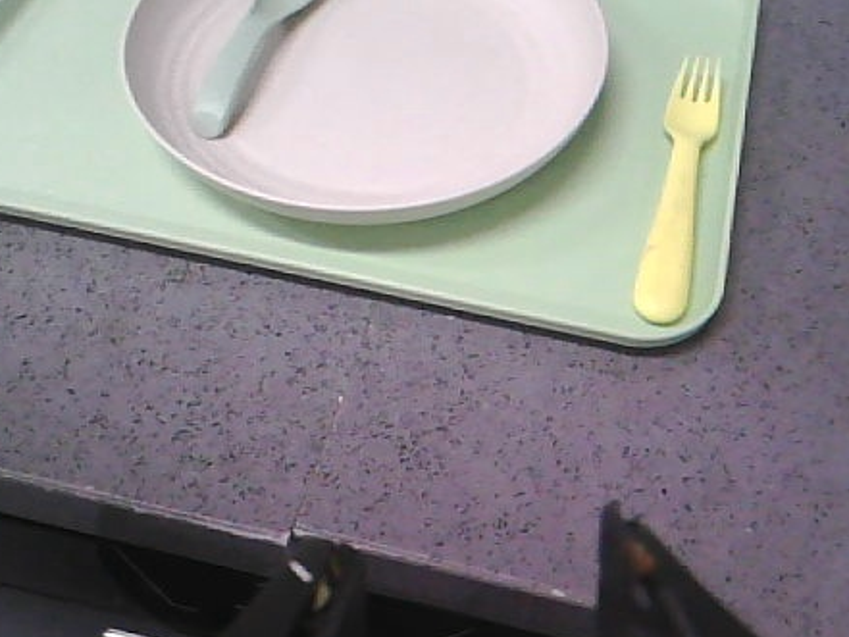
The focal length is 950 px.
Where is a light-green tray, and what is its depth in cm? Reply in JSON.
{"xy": [25, 129], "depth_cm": 44.8}
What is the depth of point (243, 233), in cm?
41.3
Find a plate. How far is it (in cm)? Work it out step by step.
Location: (445, 66)
Opposite edges: (124, 63), (605, 63)
Apparent size = 605 − 124 = 481 px
Physical size ≈ 22.0 cm
Distance = focal length × physical size / apparent size = 950 × 22.0 / 481 = 43.5 cm
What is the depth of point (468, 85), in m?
0.470
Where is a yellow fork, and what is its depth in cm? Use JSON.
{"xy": [692, 110], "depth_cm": 45.6}
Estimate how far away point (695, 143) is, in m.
0.442
